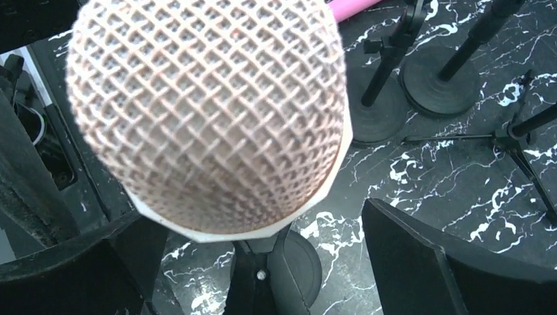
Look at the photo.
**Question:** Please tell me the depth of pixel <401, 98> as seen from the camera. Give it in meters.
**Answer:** 0.478

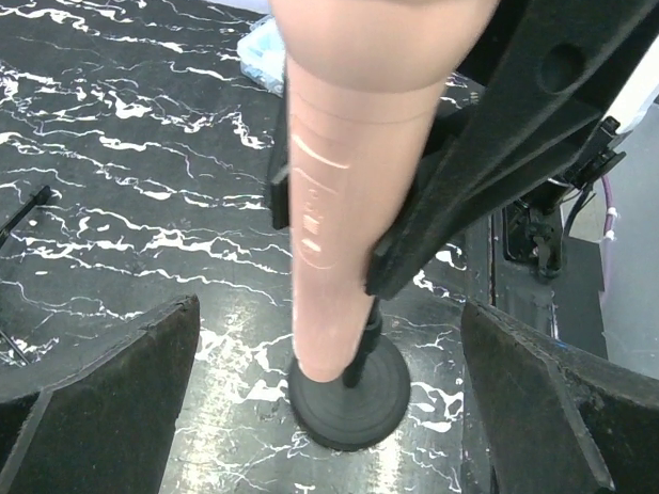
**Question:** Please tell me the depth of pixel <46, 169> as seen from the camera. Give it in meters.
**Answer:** 0.494

